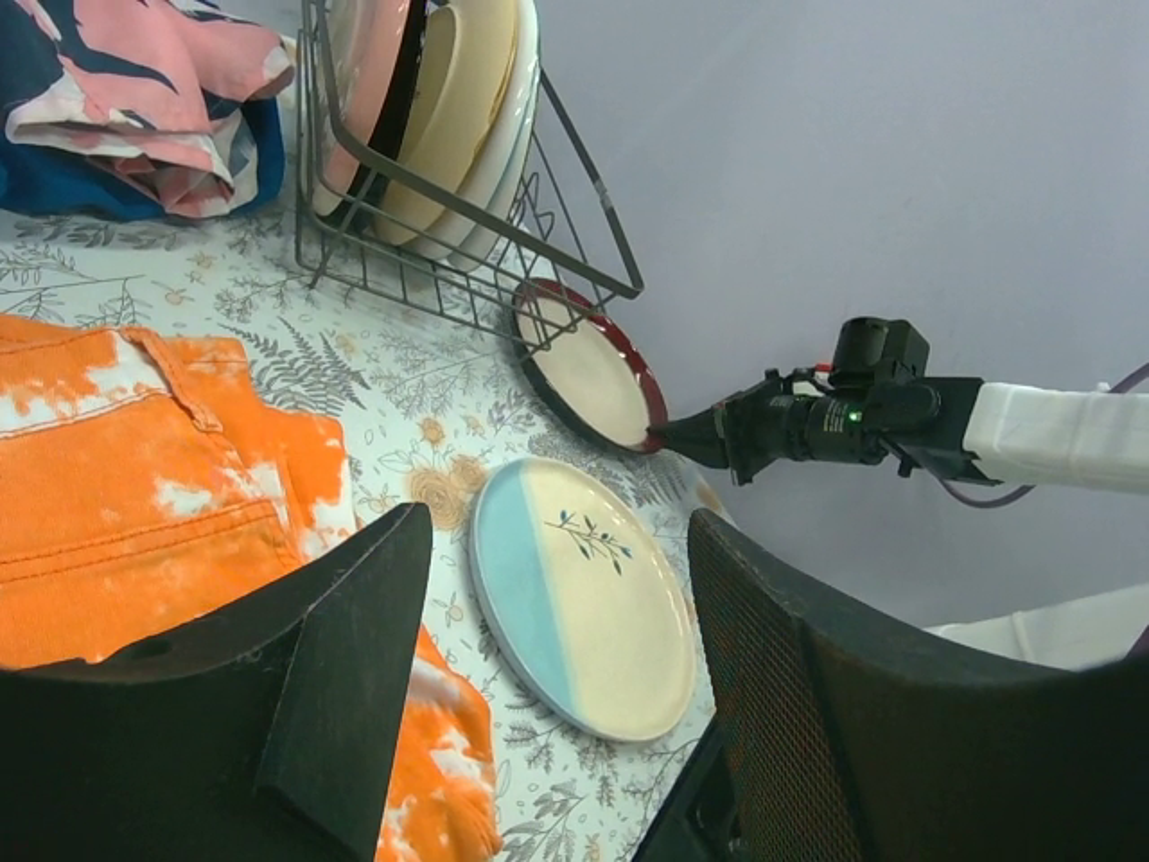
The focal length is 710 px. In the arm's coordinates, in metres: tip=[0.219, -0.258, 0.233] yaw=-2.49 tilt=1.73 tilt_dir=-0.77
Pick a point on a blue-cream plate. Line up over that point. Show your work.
Blue-cream plate: at (580, 597)
Where the gripper would land: (143, 837)
Error right in the image ≈ 0.196 m
Error up in the image ≈ 0.205 m
Image right, in the arm's axes = (cos(yaw), sin(yaw)) = (cos(-2.49), sin(-2.49)) = (-0.795, -0.606)
Image up, in the arm's axes = (-sin(yaw), cos(yaw)) = (0.606, -0.795)
Move = error right × image right + error up × image up = 0.196 × (-0.795, -0.606) + 0.205 × (0.606, -0.795) = (-0.032, -0.282) m
New position = tip + move = (0.219, -0.258) + (-0.032, -0.282) = (0.187, -0.540) m
Length of the move = √((-0.032)² + (-0.282)²) = 0.284 m
Lined up before the move (within 0.02 m)? 0.284 ≥ 0.02, so no
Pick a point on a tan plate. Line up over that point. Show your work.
Tan plate: at (469, 45)
Where the gripper would land: (143, 837)
Error right in the image ≈ -0.064 m, after correcting for the viewing angle (in raw pixels, the point is right of the landing spot)
Error up in the image ≈ 0.410 m
Image right, in the arm's axes = (cos(yaw), sin(yaw)) = (cos(-2.49), sin(-2.49)) = (-0.795, -0.606)
Image up, in the arm's axes = (-sin(yaw), cos(yaw)) = (0.606, -0.795)
Move = error right × image right + error up × image up = -0.064 × (-0.795, -0.606) + 0.410 × (0.606, -0.795) = (0.299, -0.287) m
New position = tip + move = (0.219, -0.258) + (0.299, -0.287) = (0.518, -0.545) m
Length of the move = √(0.299² + (-0.287)²) = 0.414 m
Lined up before the move (within 0.02 m)? 0.414 ≥ 0.02, so no
